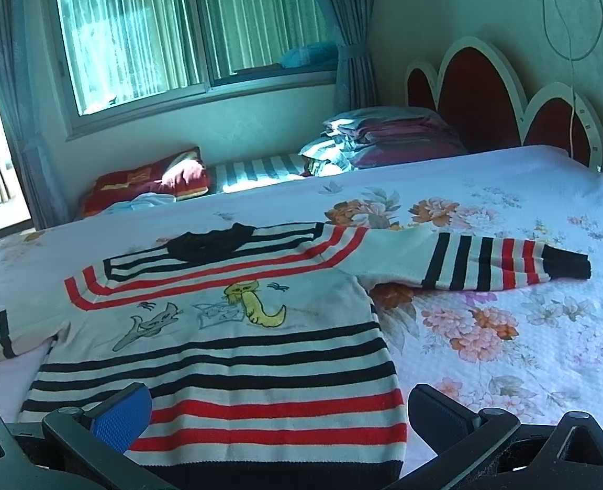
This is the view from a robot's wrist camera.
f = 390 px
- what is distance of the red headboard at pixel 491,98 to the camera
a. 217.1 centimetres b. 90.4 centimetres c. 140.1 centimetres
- c.
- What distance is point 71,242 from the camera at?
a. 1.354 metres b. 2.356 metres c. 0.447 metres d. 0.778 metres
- d.
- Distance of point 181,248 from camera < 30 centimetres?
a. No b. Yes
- a.
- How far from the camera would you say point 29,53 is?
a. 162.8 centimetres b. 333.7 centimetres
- a.
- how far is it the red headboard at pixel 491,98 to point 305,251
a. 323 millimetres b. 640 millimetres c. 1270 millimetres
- c.
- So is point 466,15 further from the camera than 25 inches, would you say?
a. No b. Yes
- b.
